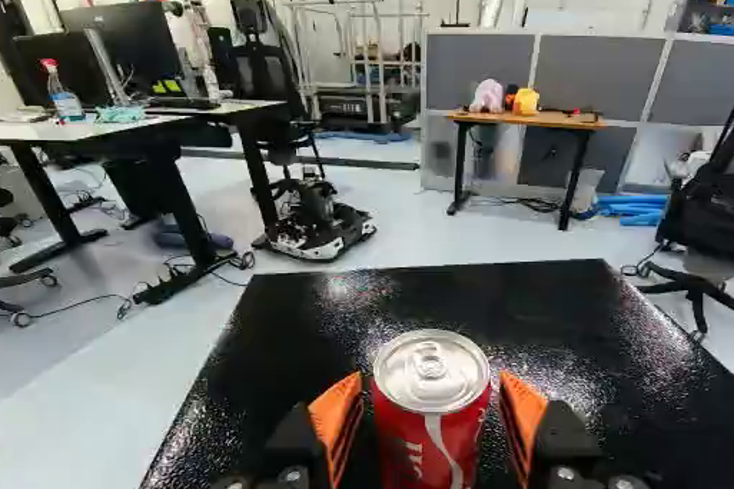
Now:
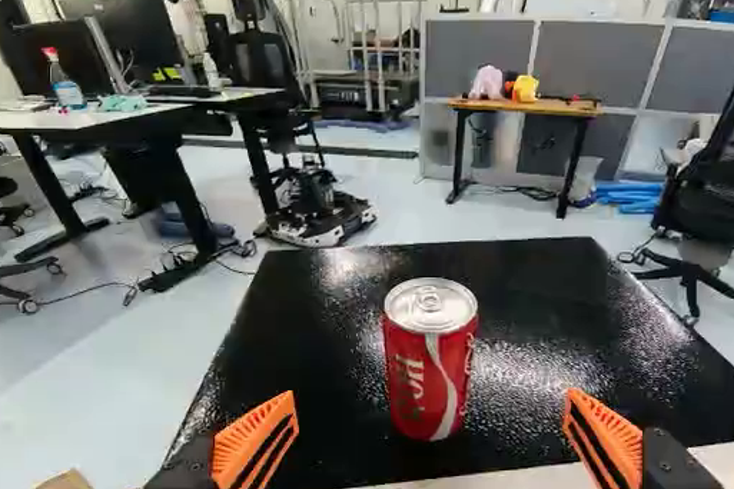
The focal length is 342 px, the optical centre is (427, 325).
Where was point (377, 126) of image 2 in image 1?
[378, 138]
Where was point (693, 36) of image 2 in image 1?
[694, 49]
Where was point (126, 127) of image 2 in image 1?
[124, 139]
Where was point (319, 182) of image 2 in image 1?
[319, 194]
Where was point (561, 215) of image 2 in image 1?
[563, 227]
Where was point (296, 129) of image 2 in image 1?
[297, 141]
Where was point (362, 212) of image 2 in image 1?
[362, 223]
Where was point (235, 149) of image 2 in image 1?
[235, 160]
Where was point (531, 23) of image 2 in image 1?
[531, 37]
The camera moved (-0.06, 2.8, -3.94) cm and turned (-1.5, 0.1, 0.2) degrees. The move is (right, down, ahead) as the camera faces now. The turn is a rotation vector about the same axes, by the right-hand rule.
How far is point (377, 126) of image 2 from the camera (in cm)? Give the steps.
Match in image 1: (378, 138)
Lens distortion: small
With the camera's turn undone = (378, 138) rotated by (1.5, -0.1, -0.2) degrees = (376, 126)
Disparity in x = 376 - 377 = -1 px, too small to triangulate
Depth ≈ 492.9 cm
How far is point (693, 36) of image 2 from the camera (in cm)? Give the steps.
Match in image 1: (694, 49)
Lens distortion: too large to triangulate
Depth ≈ 224.6 cm
